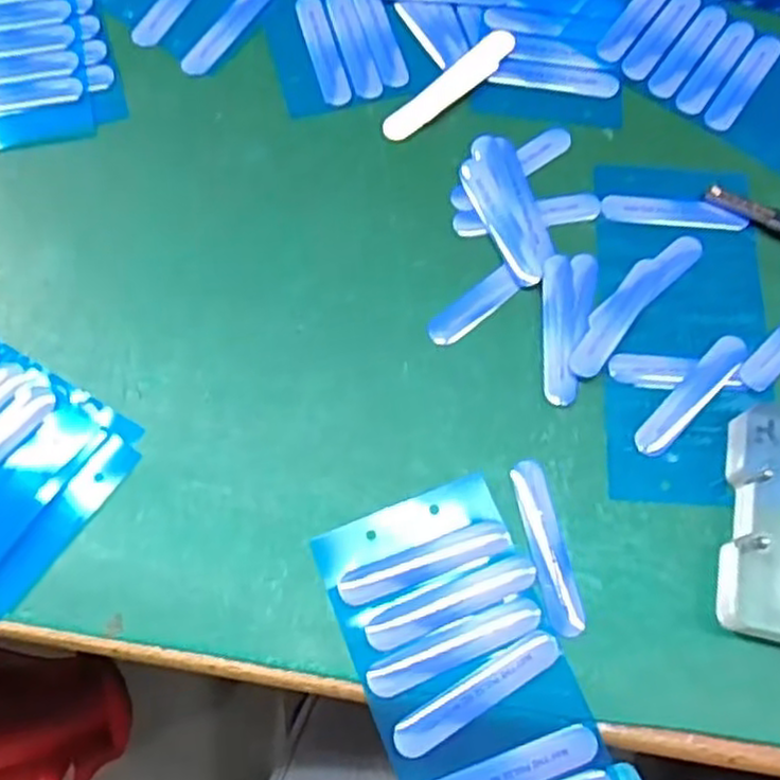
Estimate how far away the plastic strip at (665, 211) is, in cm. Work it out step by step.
Endpoints: (600, 209), (744, 219)
True size ≈ 5.0 cm
Apparent size = √((744 − 600)² + (219 − 209)²) = 144 px
Focal length ≈ 770 px
Distance from the camera = focal length × true size / apparent size = 770 × 5.0 / 144 = 26.7 cm
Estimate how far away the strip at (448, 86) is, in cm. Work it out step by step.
Endpoints: (387, 139), (513, 35)
True size ≈ 5.9 cm
Apparent size = √((513 − 387)² + (139 − 35)²) = 163 px
Distance from the camera = focal length × true size / apparent size = 770 × 5.9 / 163 = 27.9 cm
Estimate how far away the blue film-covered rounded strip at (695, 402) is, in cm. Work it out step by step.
Endpoints: (742, 340), (639, 453)
True size ≈ 4.8 cm
Apparent size = √((742 − 639)² + (453 − 340)²) = 153 px
Distance from the camera = focal length × true size / apparent size = 770 × 4.8 / 153 = 24.2 cm
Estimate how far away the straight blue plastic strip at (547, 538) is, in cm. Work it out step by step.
Endpoints: (524, 461), (572, 637)
True size ≈ 5.4 cm
Apparent size = √((572 − 524)² + (637 − 461)²) = 182 px
Distance from the camera = focal length × true size / apparent size = 770 × 5.4 / 182 = 22.8 cm
